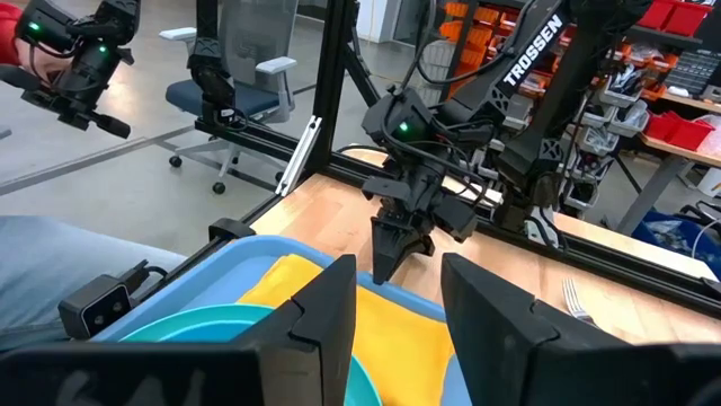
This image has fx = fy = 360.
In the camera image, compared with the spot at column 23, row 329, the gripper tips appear higher.
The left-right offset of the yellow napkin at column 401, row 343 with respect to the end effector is 0.032 m right.
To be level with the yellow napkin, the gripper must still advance 0.218 m.
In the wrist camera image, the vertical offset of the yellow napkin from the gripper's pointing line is 0.220 m down.
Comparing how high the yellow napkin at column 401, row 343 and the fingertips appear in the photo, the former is lower.
